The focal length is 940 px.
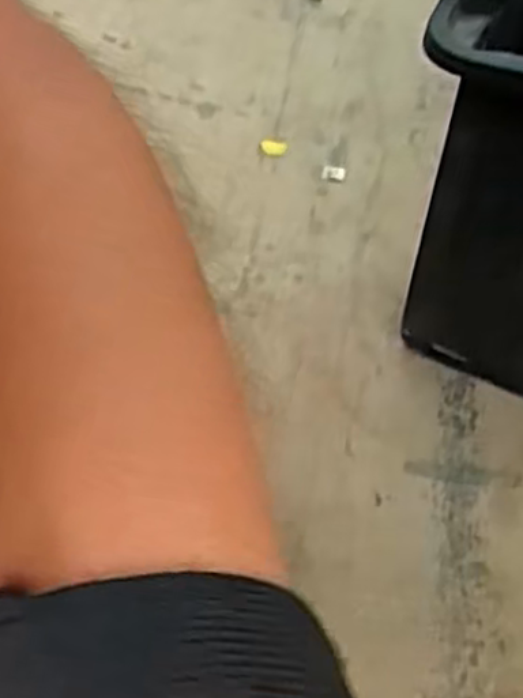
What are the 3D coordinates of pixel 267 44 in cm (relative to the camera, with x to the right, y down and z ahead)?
(0.7, -35.2, 107.2)

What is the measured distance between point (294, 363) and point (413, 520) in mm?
165

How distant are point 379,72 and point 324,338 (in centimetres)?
31.9

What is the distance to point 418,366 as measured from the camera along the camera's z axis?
0.78m

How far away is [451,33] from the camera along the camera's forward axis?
0.55m

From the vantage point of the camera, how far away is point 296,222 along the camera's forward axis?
90.7 cm

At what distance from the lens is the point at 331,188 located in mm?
908

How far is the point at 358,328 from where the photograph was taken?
81.3 centimetres

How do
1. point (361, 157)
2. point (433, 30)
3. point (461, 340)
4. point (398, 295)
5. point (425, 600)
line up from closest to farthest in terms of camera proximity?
point (433, 30) → point (425, 600) → point (461, 340) → point (398, 295) → point (361, 157)

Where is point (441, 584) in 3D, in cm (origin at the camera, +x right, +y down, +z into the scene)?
(12.1, 15.9, 66.3)

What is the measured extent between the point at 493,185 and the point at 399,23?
1.541ft

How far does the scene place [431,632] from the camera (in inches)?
25.25

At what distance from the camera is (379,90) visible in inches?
37.47

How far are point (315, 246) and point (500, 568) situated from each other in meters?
0.34

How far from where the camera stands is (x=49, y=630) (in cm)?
13.8

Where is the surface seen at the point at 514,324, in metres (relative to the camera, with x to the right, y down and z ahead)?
(0.177, -0.018, 0.683)

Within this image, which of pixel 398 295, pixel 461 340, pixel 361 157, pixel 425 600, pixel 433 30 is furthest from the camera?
pixel 361 157

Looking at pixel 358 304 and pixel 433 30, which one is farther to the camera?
pixel 358 304

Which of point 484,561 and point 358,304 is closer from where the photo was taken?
point 484,561

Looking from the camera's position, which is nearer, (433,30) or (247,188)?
(433,30)

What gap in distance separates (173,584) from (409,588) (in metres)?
0.54

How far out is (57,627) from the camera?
0.14 meters
